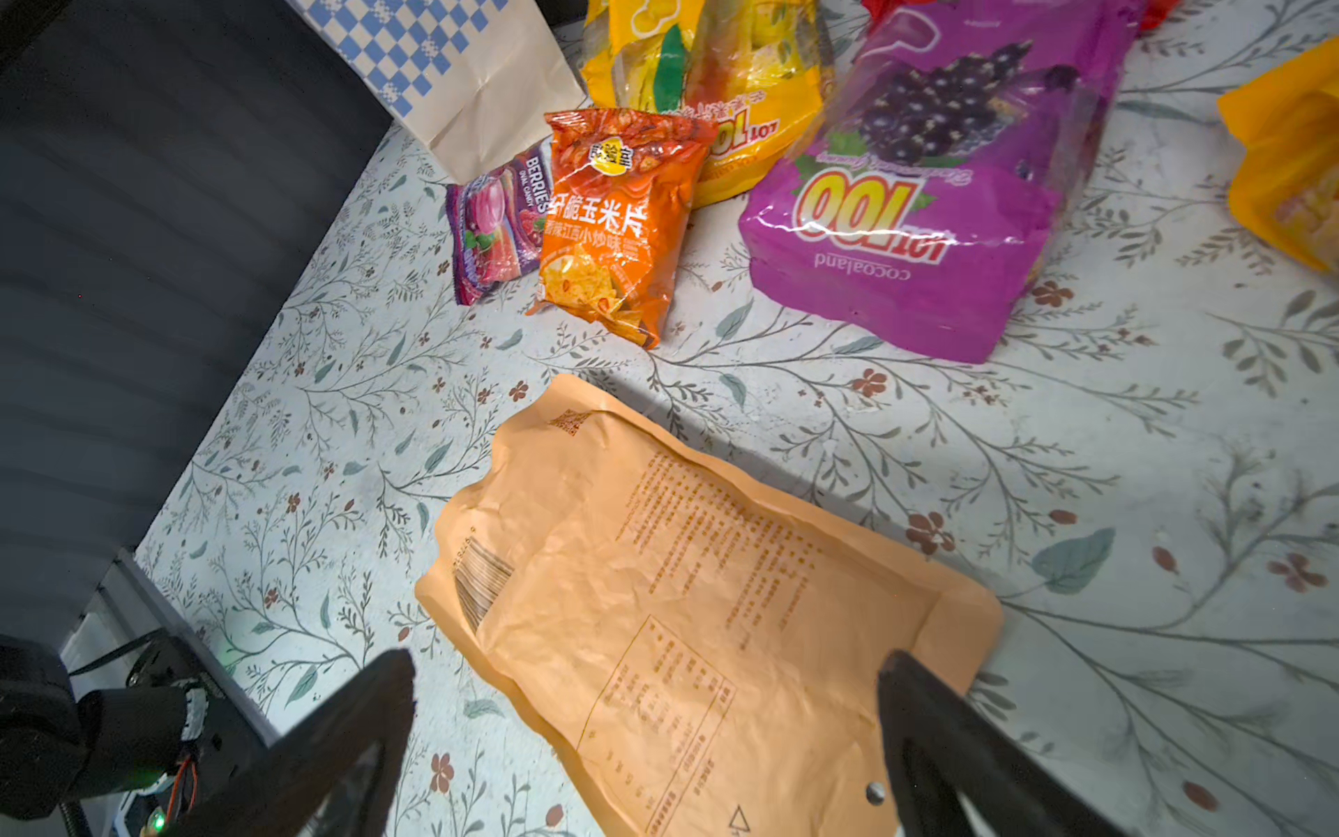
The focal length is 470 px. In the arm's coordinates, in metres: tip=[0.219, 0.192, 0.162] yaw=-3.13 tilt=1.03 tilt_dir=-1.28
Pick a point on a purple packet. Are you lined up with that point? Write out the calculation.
Purple packet: at (899, 228)
Spot straight below the gripper: (771, 676)
Error right in the image ≈ 0.088 m
Error up in the image ≈ 0.160 m
Image right, in the arm's axes = (cos(yaw), sin(yaw)) = (cos(-3.13), sin(-3.13)) = (-1.000, -0.012)
Image up, in the arm's axes = (-sin(yaw), cos(yaw)) = (0.012, -1.000)
Move = error right · image right + error up · image up = 0.088 · (-1.000, -0.012) + 0.160 · (0.012, -1.000) = (-0.086, -0.161) m
Goal = tip + move = (0.219, 0.192) + (-0.086, -0.161) = (0.133, 0.031) m
Distance to move = √((-0.086)² + (-0.161)²) = 0.183 m
Lined up (within 0.02 m)? 0.183 ≥ 0.02, so no
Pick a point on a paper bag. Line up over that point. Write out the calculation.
Paper bag: at (681, 617)
Spot straight below the gripper: (771, 676)
Error right in the image ≈ -0.039 m
Error up in the image ≈ 0.023 m
Image right, in the arm's axes = (cos(yaw), sin(yaw)) = (cos(-3.13), sin(-3.13)) = (-1.000, -0.012)
Image up, in the arm's axes = (-sin(yaw), cos(yaw)) = (0.012, -1.000)
Move = error right · image right + error up · image up = -0.039 · (-1.000, -0.012) + 0.023 · (0.012, -1.000) = (0.039, -0.023) m
Goal = tip + move = (0.219, 0.192) + (0.039, -0.023) = (0.258, 0.169) m
Distance to move = √(0.039² + (-0.023)²) = 0.045 m
Lined up before moving (within 0.02 m)? 0.045 ≥ 0.02, so no
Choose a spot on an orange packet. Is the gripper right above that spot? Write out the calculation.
Orange packet: at (630, 158)
Spot straight below the gripper: (771, 676)
Error right in the image ≈ -0.041 m
Error up in the image ≈ 0.274 m
Image right, in the arm's axes = (cos(yaw), sin(yaw)) = (cos(-3.13), sin(-3.13)) = (-1.000, -0.012)
Image up, in the arm's axes = (-sin(yaw), cos(yaw)) = (0.012, -1.000)
Move = error right · image right + error up · image up = -0.041 · (-1.000, -0.012) + 0.274 · (0.012, -1.000) = (0.044, -0.274) m
Goal = tip + move = (0.219, 0.192) + (0.044, -0.274) = (0.263, -0.082) m
Distance to move = √(0.044² + (-0.274)²) = 0.278 m
Lined up (within 0.02 m)? 0.278 ≥ 0.02, so no
